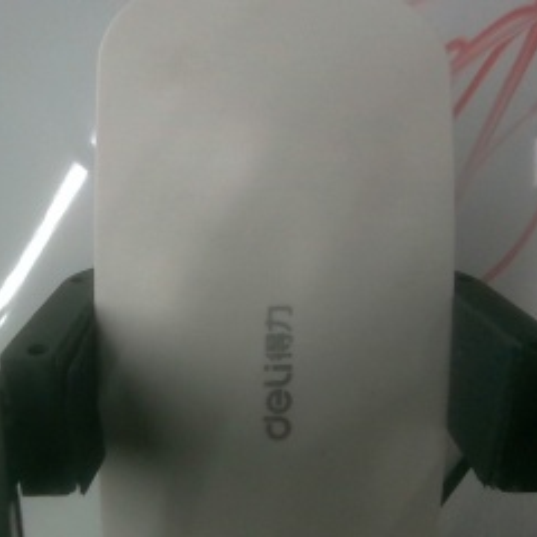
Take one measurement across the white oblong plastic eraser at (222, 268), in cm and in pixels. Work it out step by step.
Physical span ≈ 6.0 cm
Edge pixels: (95, 268), (453, 268)
Span in pixels = 453 - 95 = 358 px
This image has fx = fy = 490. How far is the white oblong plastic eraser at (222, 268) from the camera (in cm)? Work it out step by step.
Depth = focal length · physical span / span in pixels = 490 · 6.0 / 358 = 8.2 cm
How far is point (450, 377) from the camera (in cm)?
8.2
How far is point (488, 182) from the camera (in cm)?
11.1
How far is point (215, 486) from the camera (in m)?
0.083
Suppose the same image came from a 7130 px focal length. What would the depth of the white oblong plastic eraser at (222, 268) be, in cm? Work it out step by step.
Depth = focal length · physical span / span in pixels = 7130 · 6.0 / 358 = 119.5 cm
